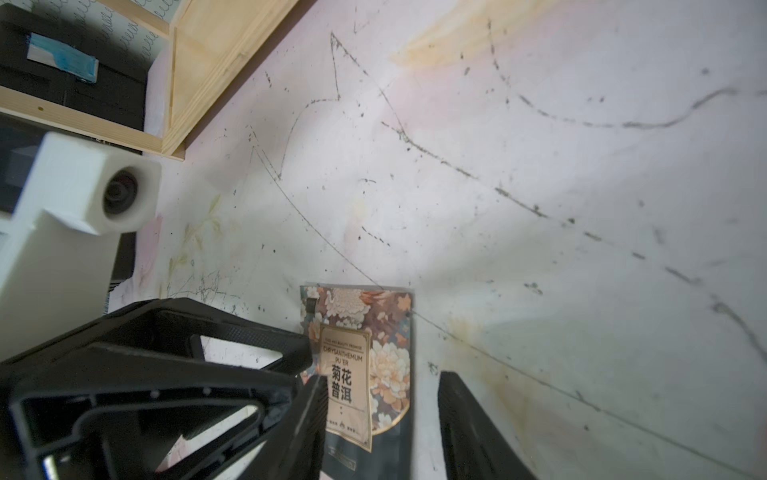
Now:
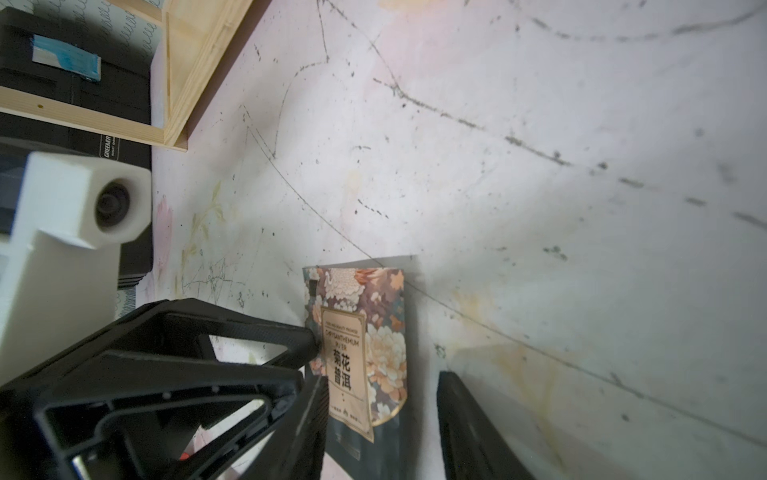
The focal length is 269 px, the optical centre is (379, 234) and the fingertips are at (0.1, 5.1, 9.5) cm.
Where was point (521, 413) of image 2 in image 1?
[503, 424]
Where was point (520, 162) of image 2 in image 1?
[507, 210]
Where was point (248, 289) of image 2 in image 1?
[243, 302]
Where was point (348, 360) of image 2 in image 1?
[350, 374]
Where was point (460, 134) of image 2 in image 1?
[457, 180]
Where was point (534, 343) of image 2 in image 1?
[514, 364]
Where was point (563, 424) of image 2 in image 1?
[538, 434]
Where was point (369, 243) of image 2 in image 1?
[371, 267]
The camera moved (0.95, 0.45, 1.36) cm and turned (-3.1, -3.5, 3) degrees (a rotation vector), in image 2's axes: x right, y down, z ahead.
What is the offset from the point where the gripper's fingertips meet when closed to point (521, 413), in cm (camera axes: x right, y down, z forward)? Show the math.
Match in image 1: (503, 424)
Lens distortion: small, but non-square pixels can throw off triangulation
Estimated depth ≈ 8.3 cm
Right of the camera ≈ 4.4 cm
Down from the camera ≈ 5.1 cm
From the fingertips = (right, down, depth) − fingertips = (4.4, 5.1, 8.3) − (0.1, 5.1, 9.5) = (4.3, 0.0, -1.2) cm
Is that point where the fingertips would close? maybe
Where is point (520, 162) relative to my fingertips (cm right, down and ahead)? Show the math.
Match in image 1: (507, 210)
Lens distortion: small, but non-square pixels can throw off triangulation
Estimated depth ≈ 8.5 cm
Right of the camera ≈ 4.5 cm
Down from the camera ≈ -2.1 cm
From the fingertips = (right, down, depth) − fingertips = (4.5, -2.1, 8.5) − (0.1, 5.1, 9.5) = (4.4, -7.2, -1.0) cm
Is that point where the fingertips would close? no
